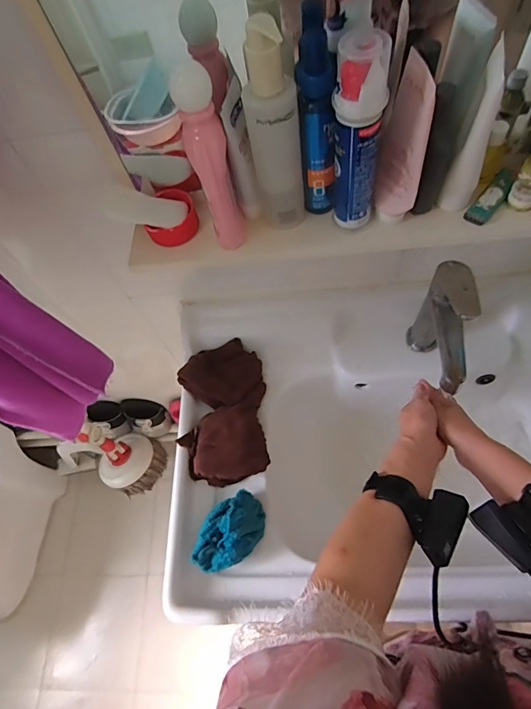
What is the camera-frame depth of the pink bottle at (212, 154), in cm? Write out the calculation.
Edge pixels: (184, 60), (232, 249)
Actual size across the view: about 18.3 cm
Size in pixels = sqrt((232 - 184)^2 + (249 - 60)^2) = 195 px
Focal length: about 410 px
Distance from the camera = focal length * actual size / size in pixels = 410 * 18.3 / 195 = 38.5 cm
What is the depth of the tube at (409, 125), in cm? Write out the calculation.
Edge pixels: (418, 52), (383, 222)
Actual size across the view: about 16.4 cm
Size in pixels = sqrt((418 - 383)^2 + (222 - 52)^2) = 174 px
Distance from the camera = focal length * actual size / size in pixels = 410 * 16.4 / 174 = 38.6 cm
